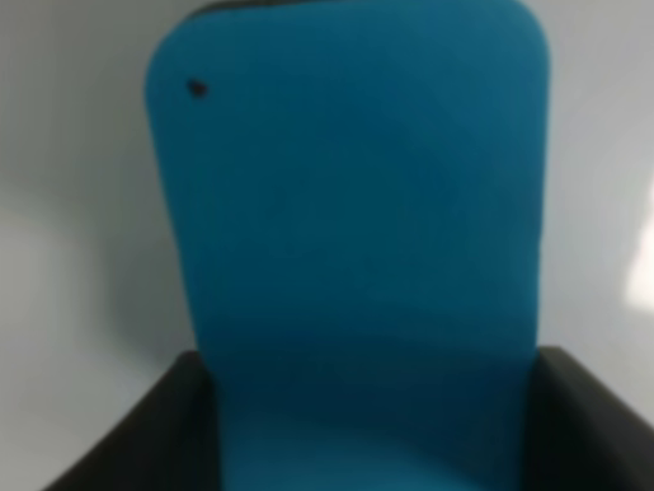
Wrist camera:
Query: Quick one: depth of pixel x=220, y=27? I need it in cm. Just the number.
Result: 8.9
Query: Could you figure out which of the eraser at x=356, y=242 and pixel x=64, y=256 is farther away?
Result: pixel x=64, y=256
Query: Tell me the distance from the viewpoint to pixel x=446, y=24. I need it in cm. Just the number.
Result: 8.8
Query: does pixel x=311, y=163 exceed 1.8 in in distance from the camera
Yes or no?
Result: yes
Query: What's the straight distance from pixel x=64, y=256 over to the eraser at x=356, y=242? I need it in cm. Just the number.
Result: 6.3
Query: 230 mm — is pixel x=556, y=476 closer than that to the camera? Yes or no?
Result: yes
